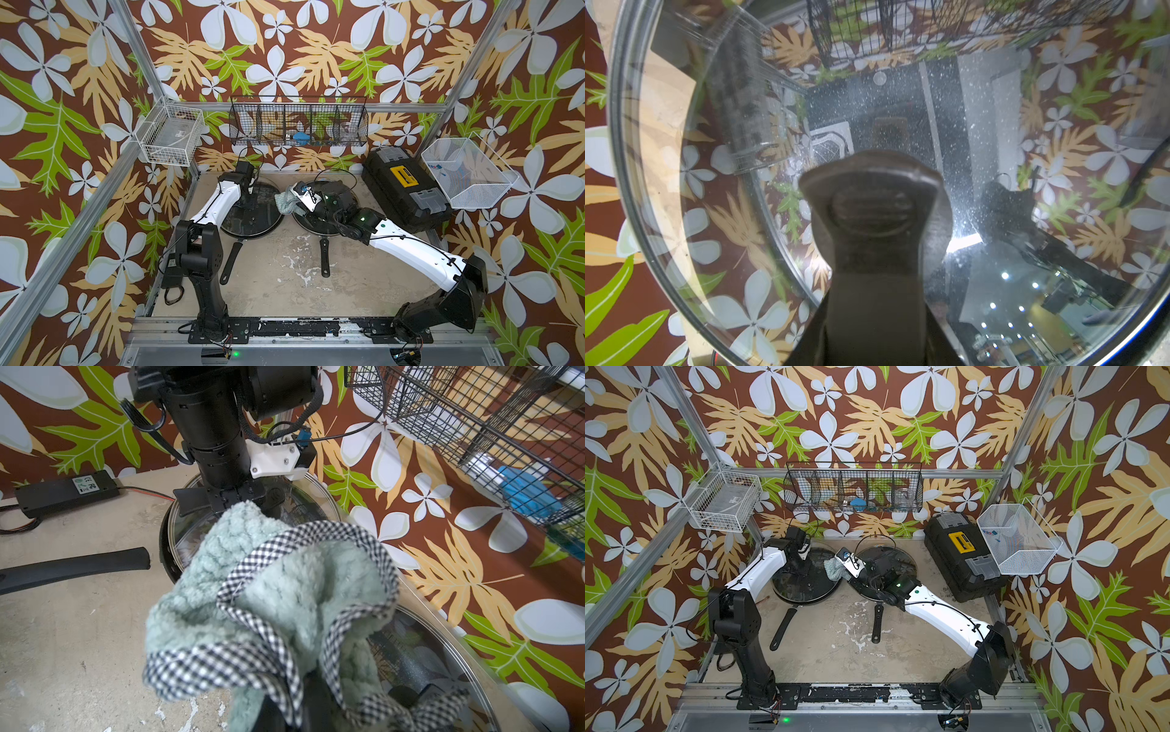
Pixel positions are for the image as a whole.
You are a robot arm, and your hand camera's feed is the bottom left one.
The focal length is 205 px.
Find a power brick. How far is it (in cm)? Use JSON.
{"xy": [66, 492], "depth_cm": 39.2}
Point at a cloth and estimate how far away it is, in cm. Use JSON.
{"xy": [277, 594], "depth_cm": 7.8}
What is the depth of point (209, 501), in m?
0.235
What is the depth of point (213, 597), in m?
0.084
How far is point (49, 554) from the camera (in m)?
0.355
